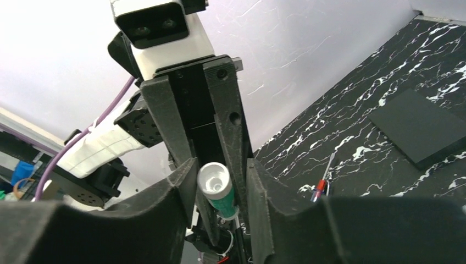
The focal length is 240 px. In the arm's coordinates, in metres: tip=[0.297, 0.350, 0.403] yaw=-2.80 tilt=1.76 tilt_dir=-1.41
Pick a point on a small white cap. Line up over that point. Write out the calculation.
Small white cap: pixel (214, 181)
Spot straight below the gripper: below the image
Offset right in the image ~ -0.006 m
Offset up in the image ~ -0.013 m, ignoring height (the point only appears above the landing spot because of the viewpoint)
Image right, in the arm's axes = (cos(yaw), sin(yaw)) = (cos(-2.80), sin(-2.80)) = (-0.942, -0.335)
Image up, in the arm's axes = (-sin(yaw), cos(yaw)) = (0.335, -0.942)
Move = offset right * image right + offset up * image up = -0.006 * (-0.942, -0.335) + (-0.013) * (0.335, -0.942) = (0.001, 0.014) m
Goal = tip + move = (0.297, 0.350) + (0.001, 0.014) = (0.298, 0.364) m
Length of the move = sqrt(0.001**2 + 0.014**2) = 0.014 m
Lined up before moving (within 0.02 m)? 0.014 < 0.02, so yes
